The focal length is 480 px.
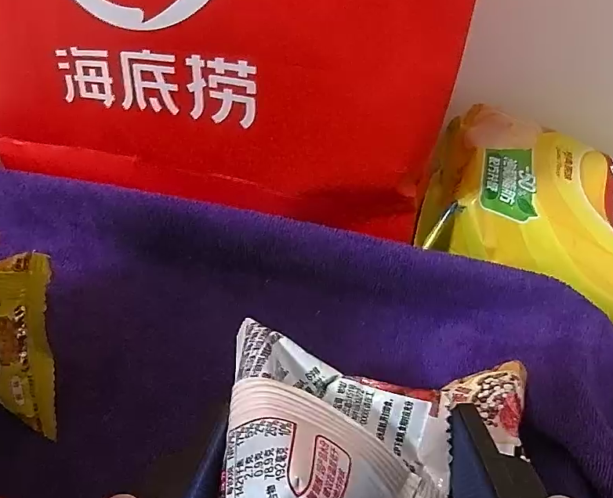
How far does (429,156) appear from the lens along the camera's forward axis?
0.169m

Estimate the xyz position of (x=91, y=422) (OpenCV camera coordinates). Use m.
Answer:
(-0.085, 0.065, 0.166)

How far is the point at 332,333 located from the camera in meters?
0.195

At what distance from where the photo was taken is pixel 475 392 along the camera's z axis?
5.20 inches

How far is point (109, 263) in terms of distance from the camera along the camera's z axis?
0.709 ft

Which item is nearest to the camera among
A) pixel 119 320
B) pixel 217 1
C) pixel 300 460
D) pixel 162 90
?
pixel 300 460

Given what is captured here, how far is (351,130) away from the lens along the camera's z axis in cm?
16.3

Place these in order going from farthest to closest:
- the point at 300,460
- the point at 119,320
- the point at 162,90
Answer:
the point at 119,320, the point at 162,90, the point at 300,460

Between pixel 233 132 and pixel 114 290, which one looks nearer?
pixel 233 132

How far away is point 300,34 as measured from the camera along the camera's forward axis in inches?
5.63

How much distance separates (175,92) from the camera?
0.171m

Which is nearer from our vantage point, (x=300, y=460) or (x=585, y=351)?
(x=300, y=460)

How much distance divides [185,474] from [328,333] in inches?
4.59

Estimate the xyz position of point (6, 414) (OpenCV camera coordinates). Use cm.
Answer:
(-12.5, 6.4, 16.2)

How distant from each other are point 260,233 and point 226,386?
6.2cm

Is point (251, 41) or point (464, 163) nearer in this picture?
point (251, 41)

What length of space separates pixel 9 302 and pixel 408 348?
0.154 metres

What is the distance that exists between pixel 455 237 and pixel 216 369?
0.113 m

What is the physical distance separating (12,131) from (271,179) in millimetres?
144

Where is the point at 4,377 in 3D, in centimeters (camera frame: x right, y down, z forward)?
(-11.7, 4.6, 15.4)

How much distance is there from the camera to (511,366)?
141 mm

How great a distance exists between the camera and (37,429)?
0.158m

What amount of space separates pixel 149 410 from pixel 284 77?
0.131 metres
